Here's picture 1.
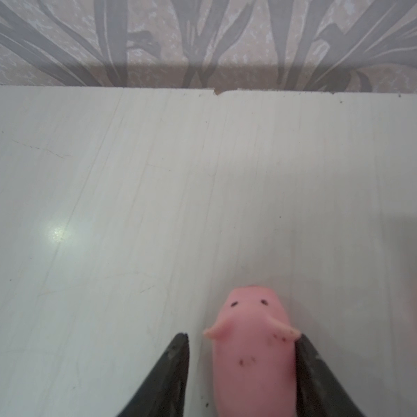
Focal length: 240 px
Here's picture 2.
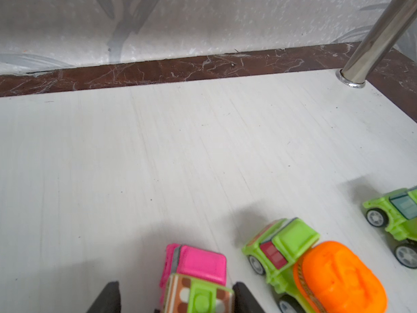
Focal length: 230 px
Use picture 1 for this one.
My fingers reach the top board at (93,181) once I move 0.09 meters to the left, 0.04 meters up and 0.08 meters forward.
